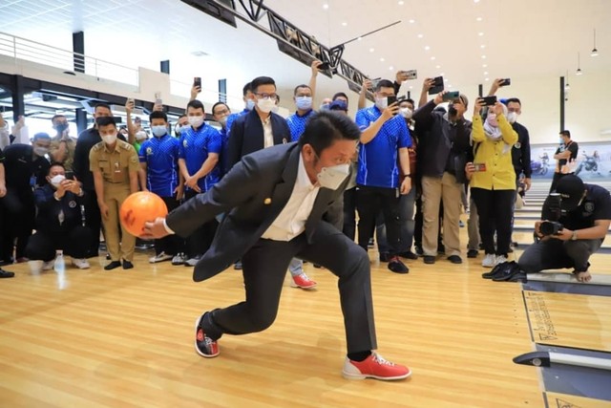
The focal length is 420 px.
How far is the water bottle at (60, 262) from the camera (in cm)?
447.7
